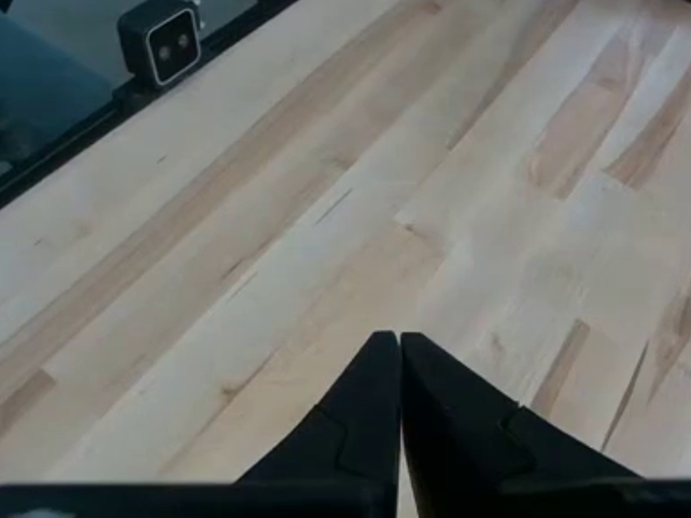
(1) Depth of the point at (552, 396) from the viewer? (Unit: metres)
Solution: Somewhere near 0.329 m.
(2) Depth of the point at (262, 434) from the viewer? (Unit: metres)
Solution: Somewhere near 0.298 m.
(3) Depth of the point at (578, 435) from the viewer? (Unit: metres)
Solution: Somewhere near 0.318 m.
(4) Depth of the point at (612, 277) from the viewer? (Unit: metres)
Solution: Somewhere near 0.381 m.
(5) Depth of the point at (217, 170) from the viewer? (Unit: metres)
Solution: Somewhere near 0.387 m.
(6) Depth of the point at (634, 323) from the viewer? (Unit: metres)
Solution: Somewhere near 0.362 m.
